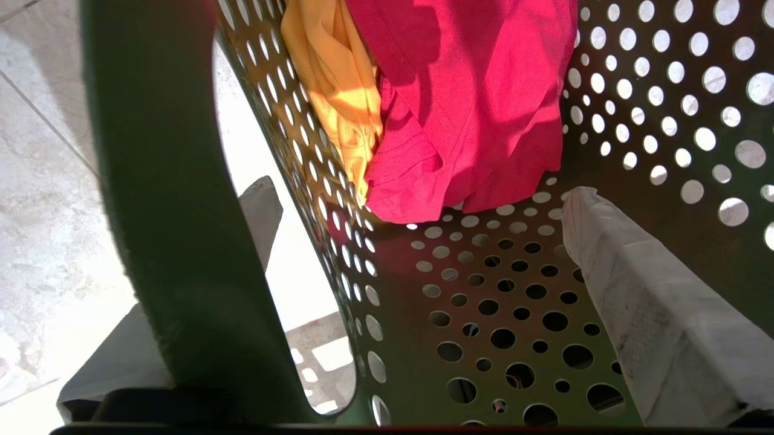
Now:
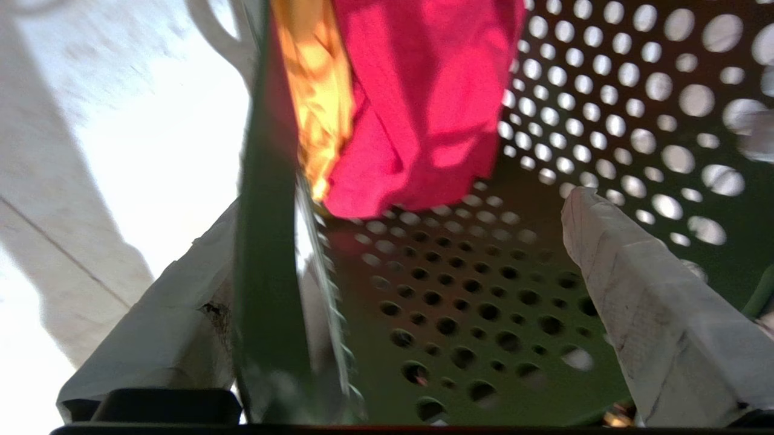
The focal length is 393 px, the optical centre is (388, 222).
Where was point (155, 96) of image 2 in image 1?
[236, 101]
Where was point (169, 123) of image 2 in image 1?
[248, 126]
